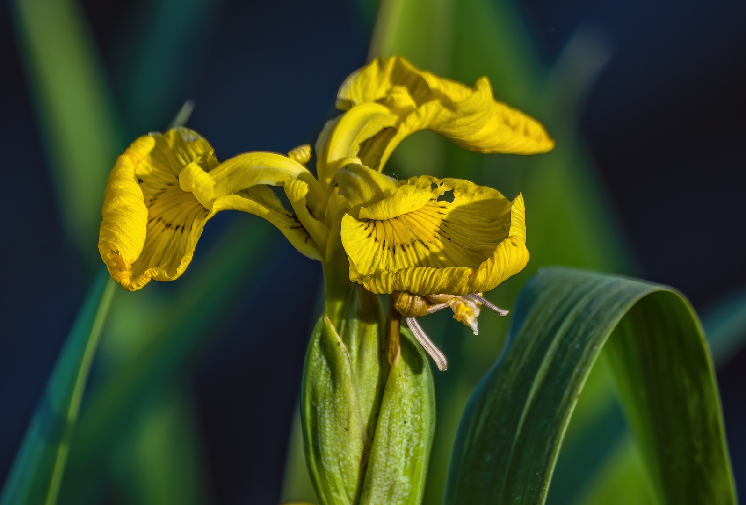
So how far away from us is the spot at pixel 381,400 in this picture, in mm? Roughly is fine. Say it as you would aloud. -> One hundred twenty-five millimetres.
Which is nearer to us in this shot, the spot at pixel 642,413 or the spot at pixel 343,404? -> The spot at pixel 343,404.
i need the depth for the drooping petal seen at 186,202
Give it in mm. Roughly is fine. Say it as you would aloud. -> One hundred thirty-six millimetres.
